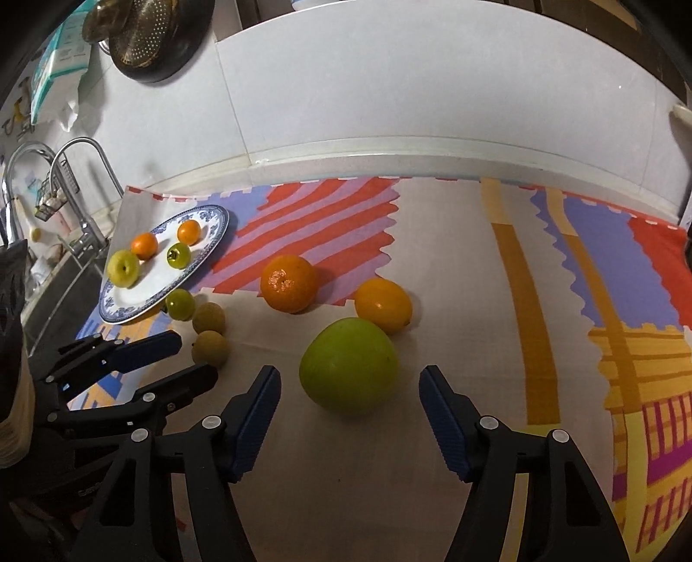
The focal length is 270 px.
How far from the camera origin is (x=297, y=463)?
0.402ft

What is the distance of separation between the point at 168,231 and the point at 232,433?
386 millimetres

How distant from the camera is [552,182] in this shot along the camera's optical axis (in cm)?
23.7

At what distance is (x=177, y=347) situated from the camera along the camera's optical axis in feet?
0.532

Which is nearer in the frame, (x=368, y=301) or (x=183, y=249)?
(x=368, y=301)

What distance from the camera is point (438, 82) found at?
20.7cm

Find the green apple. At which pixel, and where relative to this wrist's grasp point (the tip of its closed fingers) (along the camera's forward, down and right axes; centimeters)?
(349, 366), offset (-1.7, -0.7, -0.2)

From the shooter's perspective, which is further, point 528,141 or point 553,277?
point 528,141

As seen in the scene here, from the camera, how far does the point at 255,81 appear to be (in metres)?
0.238

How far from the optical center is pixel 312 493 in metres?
0.110

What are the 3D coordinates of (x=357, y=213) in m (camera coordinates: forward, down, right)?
(0.273, -0.089, 0.008)

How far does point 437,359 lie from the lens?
15.3cm

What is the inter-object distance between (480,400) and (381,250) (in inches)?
5.77

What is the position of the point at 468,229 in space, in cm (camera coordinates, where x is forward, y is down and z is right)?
(23.1, -6.5, 11.3)

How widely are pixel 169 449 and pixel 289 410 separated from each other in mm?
92

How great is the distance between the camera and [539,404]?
11.9 centimetres

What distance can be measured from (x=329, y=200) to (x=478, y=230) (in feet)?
0.562

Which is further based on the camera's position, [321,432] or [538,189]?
[538,189]
